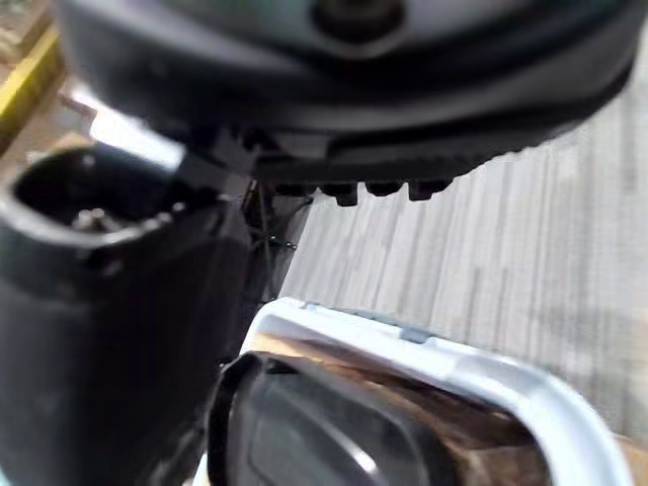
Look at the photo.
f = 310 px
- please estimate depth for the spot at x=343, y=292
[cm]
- 126.7 centimetres
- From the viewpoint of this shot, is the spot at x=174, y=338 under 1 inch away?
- No
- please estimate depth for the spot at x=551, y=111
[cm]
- 5.3 centimetres
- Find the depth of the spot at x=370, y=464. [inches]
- 6.7 inches
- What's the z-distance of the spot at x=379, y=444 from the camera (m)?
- 0.171 metres
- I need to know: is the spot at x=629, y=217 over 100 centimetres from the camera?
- No
